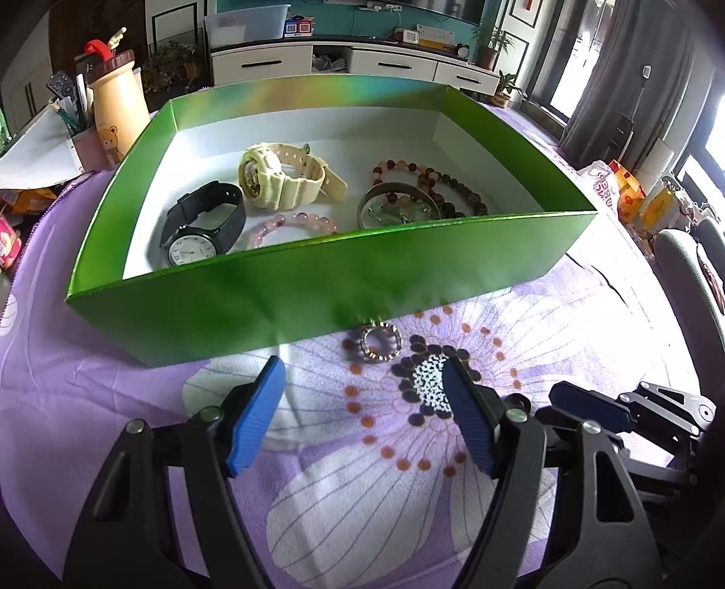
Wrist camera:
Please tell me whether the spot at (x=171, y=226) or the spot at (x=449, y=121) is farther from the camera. the spot at (x=449, y=121)
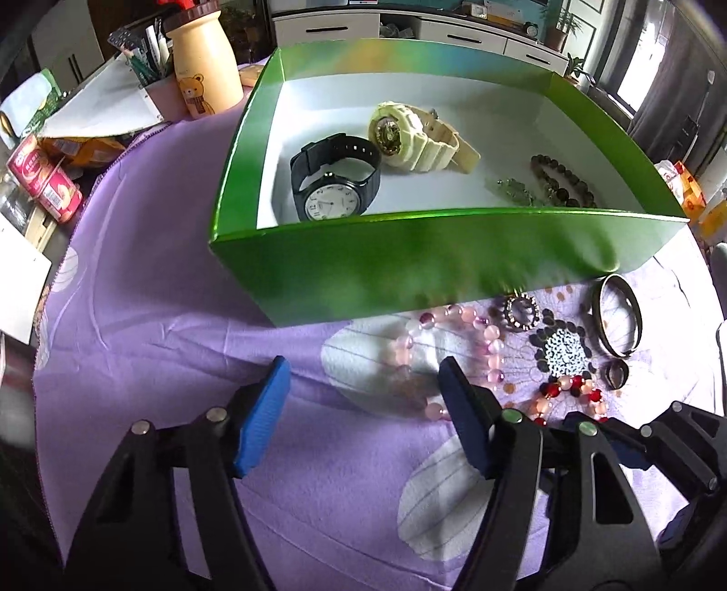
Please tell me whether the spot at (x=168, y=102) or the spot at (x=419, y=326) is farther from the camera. the spot at (x=168, y=102)
